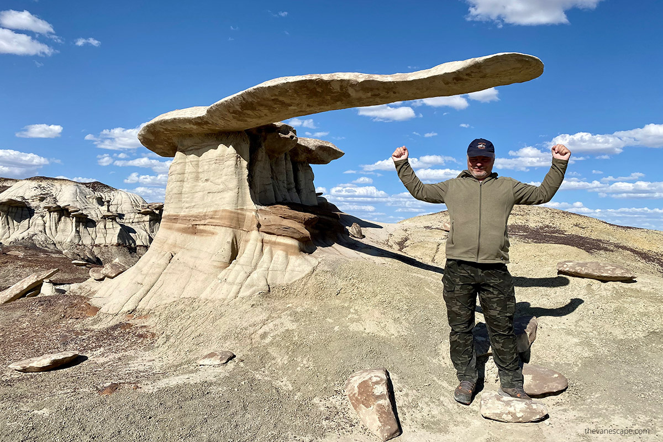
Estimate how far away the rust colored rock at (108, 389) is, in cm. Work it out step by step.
Edges: (99, 394), (120, 384)
True size ≈ 23.7 cm
Apparent size = √((120 - 99)² + (394 - 384)²) = 23 px
Focal length ≈ 400 px
Depth = focal length · true size / apparent size = 400 · 23.7 / 23 = 412.2 cm
